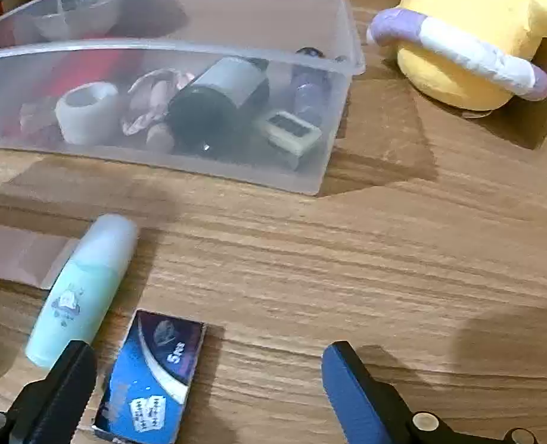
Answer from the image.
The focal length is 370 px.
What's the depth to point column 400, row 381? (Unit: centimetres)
about 12.5 centimetres
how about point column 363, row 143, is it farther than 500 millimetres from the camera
no
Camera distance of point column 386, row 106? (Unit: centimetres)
about 27.6 centimetres
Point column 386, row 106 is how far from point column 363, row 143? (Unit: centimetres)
about 6.8 centimetres
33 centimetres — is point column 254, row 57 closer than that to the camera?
yes
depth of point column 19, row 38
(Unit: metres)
about 0.219 metres
